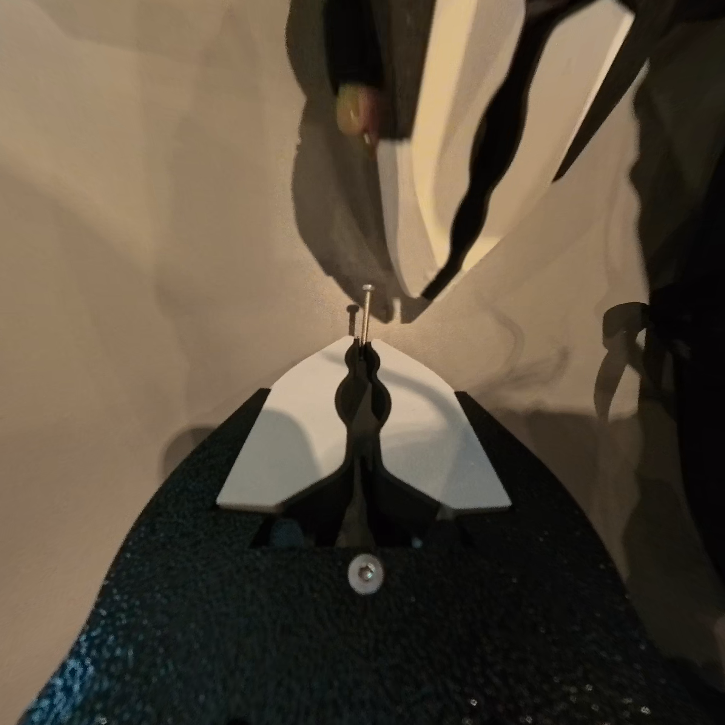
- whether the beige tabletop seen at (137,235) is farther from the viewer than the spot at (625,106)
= No.
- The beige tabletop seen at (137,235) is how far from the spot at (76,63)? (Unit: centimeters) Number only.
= 7.1
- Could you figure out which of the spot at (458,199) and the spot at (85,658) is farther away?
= spot at (458,199)
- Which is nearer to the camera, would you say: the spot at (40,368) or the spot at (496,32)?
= spot at (496,32)
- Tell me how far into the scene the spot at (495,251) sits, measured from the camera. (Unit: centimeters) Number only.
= 15.7
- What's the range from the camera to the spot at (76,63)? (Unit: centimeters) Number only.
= 12.5
